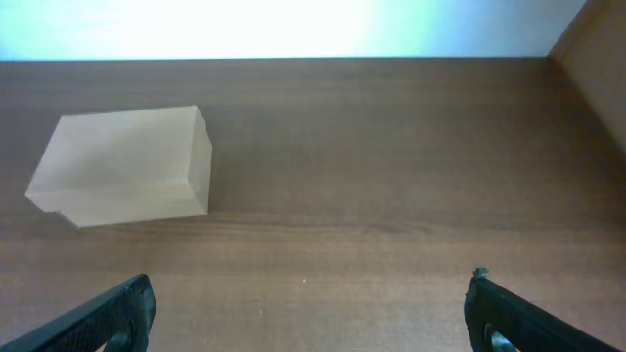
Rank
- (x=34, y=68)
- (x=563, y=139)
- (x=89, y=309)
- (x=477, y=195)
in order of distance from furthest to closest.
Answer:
(x=34, y=68)
(x=563, y=139)
(x=477, y=195)
(x=89, y=309)

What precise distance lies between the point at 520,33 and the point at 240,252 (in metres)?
0.72

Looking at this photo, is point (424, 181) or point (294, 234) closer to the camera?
point (294, 234)

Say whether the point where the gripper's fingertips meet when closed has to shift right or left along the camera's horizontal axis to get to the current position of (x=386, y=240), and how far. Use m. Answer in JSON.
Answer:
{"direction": "right", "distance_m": 0.111}

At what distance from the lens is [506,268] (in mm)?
436

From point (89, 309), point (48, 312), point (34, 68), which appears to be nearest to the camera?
point (89, 309)

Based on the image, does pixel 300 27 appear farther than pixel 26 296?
Yes

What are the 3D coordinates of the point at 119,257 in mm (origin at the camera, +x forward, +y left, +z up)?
(445, 269, -117)

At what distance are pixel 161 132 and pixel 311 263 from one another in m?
0.28

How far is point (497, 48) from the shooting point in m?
0.70

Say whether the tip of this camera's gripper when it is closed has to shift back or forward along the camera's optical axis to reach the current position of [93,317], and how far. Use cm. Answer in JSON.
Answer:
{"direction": "back", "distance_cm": 2.5}

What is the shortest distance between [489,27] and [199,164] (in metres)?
0.64

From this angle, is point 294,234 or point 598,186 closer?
point 294,234

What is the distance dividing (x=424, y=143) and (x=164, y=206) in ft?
1.44

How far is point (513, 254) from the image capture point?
17.63 inches

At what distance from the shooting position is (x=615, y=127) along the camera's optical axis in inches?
22.75

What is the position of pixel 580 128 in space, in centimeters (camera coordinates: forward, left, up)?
(58.6, -50.5, 8.7)

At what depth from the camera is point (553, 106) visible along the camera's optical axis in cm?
62.0

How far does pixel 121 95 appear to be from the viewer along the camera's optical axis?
0.64 m

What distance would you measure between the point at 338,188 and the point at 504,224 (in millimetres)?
254

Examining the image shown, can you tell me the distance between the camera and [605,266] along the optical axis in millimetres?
438

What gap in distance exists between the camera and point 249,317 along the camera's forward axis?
401 mm

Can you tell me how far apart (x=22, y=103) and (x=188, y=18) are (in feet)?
1.22

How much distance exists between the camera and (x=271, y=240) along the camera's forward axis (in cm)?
46.0

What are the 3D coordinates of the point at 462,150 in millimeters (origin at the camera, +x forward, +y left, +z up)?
(555, -267, 44)

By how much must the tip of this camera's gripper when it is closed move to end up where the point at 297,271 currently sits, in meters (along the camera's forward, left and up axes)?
(0.340, 0.017, -0.097)

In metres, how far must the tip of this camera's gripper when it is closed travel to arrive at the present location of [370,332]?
0.34
